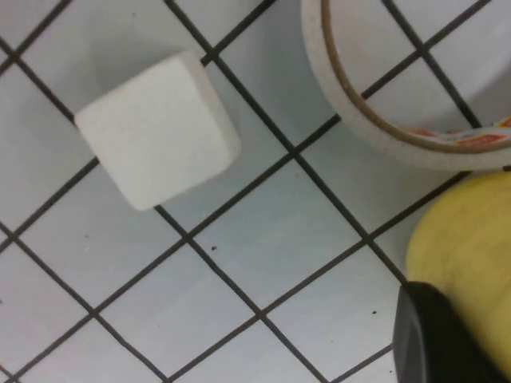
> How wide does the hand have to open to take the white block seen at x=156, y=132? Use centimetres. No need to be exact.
4cm wide.
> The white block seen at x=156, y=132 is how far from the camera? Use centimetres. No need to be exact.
Around 13cm.
